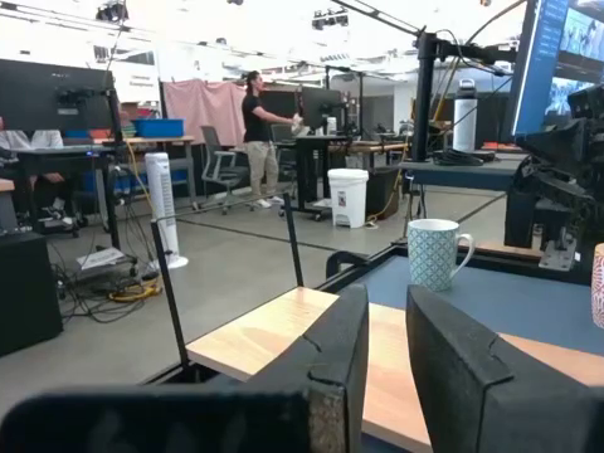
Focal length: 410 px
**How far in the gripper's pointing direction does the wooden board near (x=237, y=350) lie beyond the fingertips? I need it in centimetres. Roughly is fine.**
26cm.

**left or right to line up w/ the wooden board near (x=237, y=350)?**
Left.

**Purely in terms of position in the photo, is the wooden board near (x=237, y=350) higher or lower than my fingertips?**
Lower.

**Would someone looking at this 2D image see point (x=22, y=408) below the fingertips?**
Yes.

